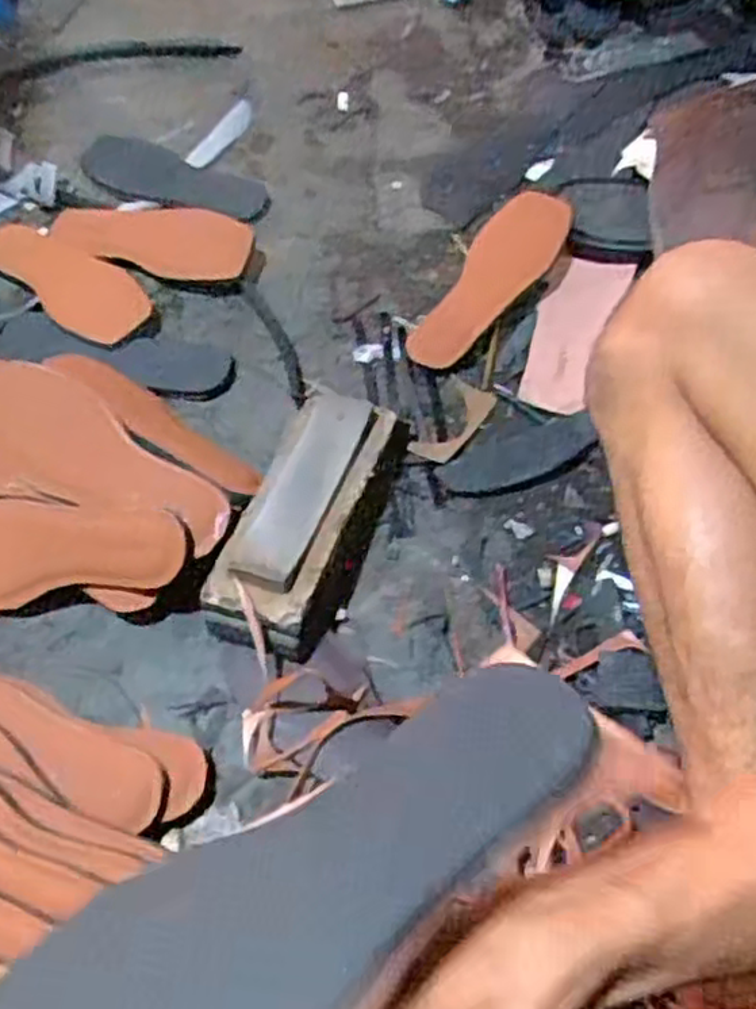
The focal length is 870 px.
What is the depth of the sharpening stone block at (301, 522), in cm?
73.3
